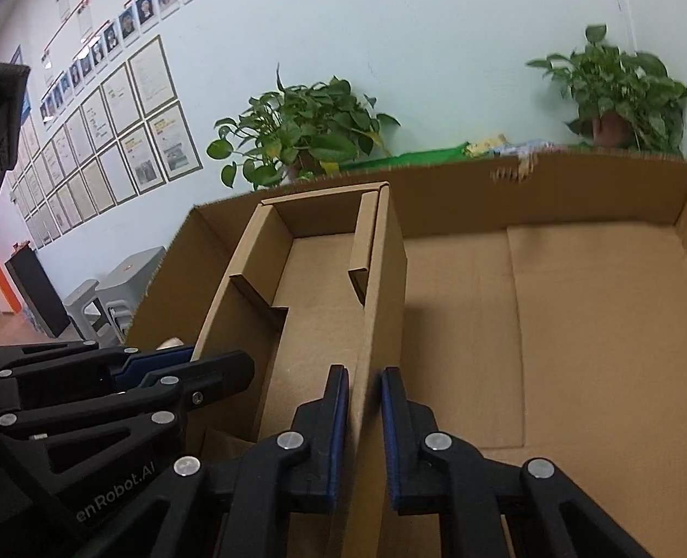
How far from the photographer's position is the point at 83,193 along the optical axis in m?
1.545

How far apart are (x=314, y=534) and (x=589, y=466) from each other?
0.486 ft

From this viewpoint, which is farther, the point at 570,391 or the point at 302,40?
the point at 302,40

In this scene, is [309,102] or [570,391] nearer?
[570,391]

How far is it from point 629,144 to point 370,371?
0.878 meters

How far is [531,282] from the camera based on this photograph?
0.673 ft

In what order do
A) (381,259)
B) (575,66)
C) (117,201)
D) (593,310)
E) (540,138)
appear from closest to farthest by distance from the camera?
(381,259) → (593,310) → (575,66) → (540,138) → (117,201)

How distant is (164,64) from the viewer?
3.256ft

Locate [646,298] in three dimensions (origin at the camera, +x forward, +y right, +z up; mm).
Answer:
(160, 208, -12)

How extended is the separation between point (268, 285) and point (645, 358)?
0.766 feet

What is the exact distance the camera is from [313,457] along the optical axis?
0.075 metres

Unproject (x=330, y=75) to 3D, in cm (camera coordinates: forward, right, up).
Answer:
(90.7, -4.9, 63.7)

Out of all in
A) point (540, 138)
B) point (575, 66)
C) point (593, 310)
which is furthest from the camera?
point (540, 138)

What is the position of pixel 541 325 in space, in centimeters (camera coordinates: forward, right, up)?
(18.5, 12.6, -3.0)

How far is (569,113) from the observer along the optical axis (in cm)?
74.5

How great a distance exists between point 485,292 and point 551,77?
0.918m

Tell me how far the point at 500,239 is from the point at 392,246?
127 millimetres

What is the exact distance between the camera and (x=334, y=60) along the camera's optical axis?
0.876 meters

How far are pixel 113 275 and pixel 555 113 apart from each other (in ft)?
5.679

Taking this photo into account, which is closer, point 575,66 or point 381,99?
point 575,66

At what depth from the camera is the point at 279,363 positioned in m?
0.153

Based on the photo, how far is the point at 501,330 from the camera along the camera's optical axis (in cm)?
19.6

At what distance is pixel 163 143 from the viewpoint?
1218 mm
